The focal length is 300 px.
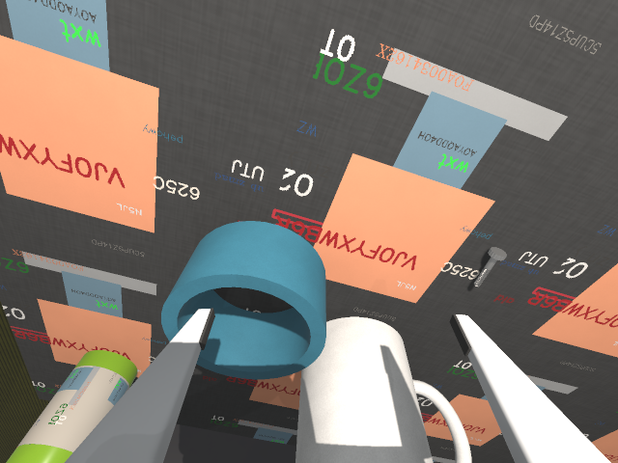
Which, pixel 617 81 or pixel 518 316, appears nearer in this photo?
pixel 617 81

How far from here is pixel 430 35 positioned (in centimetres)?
12.8

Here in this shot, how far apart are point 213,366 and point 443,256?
0.535 ft

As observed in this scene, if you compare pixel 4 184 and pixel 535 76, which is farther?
pixel 4 184

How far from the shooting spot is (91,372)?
0.254m

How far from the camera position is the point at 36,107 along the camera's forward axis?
15.2cm

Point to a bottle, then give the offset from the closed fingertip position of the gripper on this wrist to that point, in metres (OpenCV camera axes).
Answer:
[76,408], offset (-0.188, 0.102, 0.109)

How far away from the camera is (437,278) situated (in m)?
0.206

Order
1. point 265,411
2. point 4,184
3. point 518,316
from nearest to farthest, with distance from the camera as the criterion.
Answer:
point 4,184 < point 518,316 < point 265,411

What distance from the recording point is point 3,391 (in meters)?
1.752

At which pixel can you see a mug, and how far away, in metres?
[367, 400], 0.180 metres

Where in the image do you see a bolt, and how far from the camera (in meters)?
(493, 258), 0.184 meters

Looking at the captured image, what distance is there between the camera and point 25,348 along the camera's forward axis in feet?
0.903

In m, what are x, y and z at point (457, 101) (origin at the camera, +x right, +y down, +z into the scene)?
(0.070, -0.061, 0.143)

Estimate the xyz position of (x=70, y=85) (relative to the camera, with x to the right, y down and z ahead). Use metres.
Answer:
(-0.115, -0.071, 0.146)

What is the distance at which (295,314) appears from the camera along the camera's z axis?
21.9 cm

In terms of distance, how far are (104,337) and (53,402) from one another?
0.054 m

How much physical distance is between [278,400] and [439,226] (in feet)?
0.801

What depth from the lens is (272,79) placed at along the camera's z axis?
14.1 centimetres
